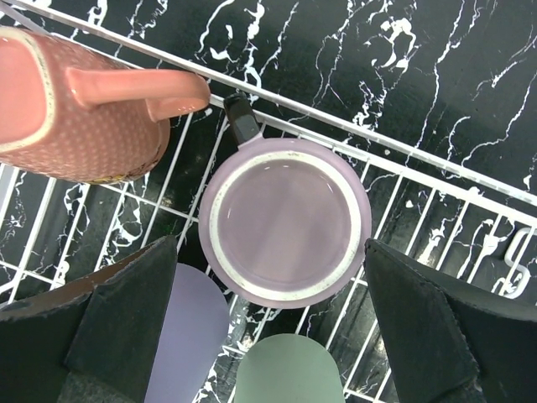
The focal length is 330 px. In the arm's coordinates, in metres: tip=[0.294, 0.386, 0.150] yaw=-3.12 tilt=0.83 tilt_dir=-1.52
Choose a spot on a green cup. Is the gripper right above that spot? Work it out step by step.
Green cup: pixel (288, 368)
Spot straight below the gripper: (268, 245)
Offset right in the image ≈ 0.009 m
Offset up in the image ≈ -0.087 m
Image right, in the arm's axes = (cos(yaw), sin(yaw)) = (cos(-3.12), sin(-3.12)) = (-1.000, -0.022)
Image up, in the arm's axes = (-sin(yaw), cos(yaw)) = (0.022, -1.000)
Move = offset right × image right + offset up × image up = 0.009 × (-1.000, -0.022) + (-0.087) × (0.022, -1.000) = (-0.011, 0.087) m
Target = tip + move = (0.294, 0.386) + (-0.011, 0.087) = (0.283, 0.473) m
Distance to move = √((-0.011)² + 0.087²) = 0.088 m
Lined up (within 0.02 m)? 0.088 ≥ 0.02, so no
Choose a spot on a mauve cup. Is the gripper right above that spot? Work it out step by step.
Mauve cup: pixel (286, 210)
Spot straight below the gripper: (268, 245)
Offset right in the image ≈ 0.008 m
Offset up in the image ≈ 0.017 m
Image right, in the arm's axes = (cos(yaw), sin(yaw)) = (cos(-3.12), sin(-3.12)) = (-1.000, -0.022)
Image up, in the arm's axes = (-sin(yaw), cos(yaw)) = (0.022, -1.000)
Move = offset right × image right + offset up × image up = 0.008 × (-1.000, -0.022) + 0.017 × (0.022, -1.000) = (-0.008, -0.017) m
Target = tip + move = (0.294, 0.386) + (-0.008, -0.017) = (0.286, 0.369) m
Distance to move = √((-0.008)² + (-0.017)²) = 0.019 m
Lined up (within 0.02 m)? 0.019 < 0.02, so yes
